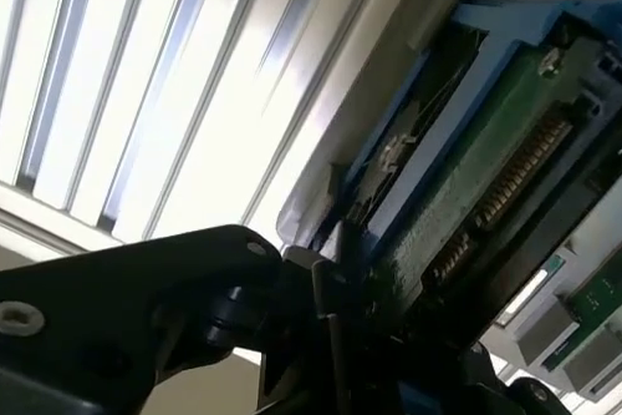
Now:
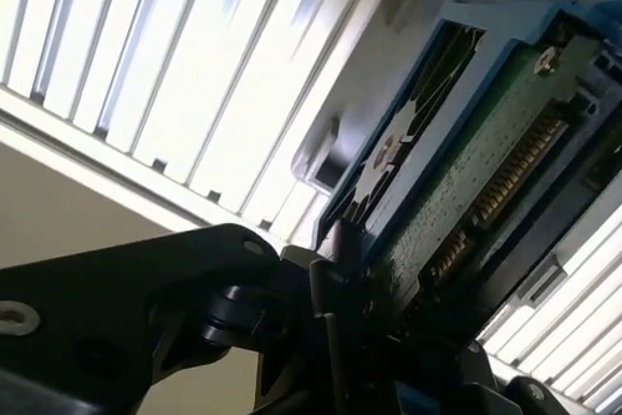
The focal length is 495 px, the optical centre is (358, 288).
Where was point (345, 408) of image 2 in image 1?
on the gripper
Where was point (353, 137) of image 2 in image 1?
hidden
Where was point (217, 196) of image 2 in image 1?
hidden
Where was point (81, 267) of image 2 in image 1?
on the gripper
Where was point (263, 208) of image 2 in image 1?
hidden
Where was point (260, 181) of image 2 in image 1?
hidden
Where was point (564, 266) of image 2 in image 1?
out of view
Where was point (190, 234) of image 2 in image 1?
on the gripper
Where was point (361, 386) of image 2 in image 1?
on the gripper
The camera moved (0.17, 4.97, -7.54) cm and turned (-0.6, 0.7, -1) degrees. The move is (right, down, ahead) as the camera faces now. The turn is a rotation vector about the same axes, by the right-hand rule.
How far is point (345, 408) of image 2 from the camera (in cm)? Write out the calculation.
Same point in image 1: it moves with the camera, so can't triangulate
Depth by eye ≈ 8.0 cm
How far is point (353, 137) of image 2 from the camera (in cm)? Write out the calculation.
Same point in image 1: hidden, so can't triangulate
Depth by eye ≈ 30.7 cm
